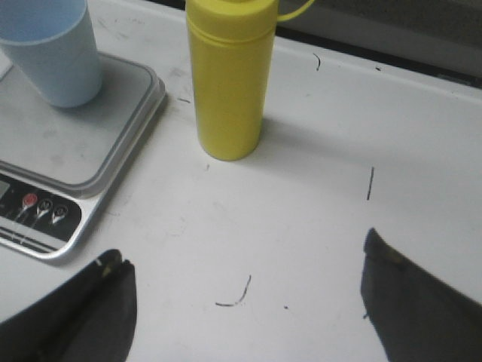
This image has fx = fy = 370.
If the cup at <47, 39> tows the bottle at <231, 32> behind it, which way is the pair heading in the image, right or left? left
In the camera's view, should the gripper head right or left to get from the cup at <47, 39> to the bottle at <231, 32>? right
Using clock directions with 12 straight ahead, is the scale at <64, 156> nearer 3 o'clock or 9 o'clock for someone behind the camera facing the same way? 9 o'clock
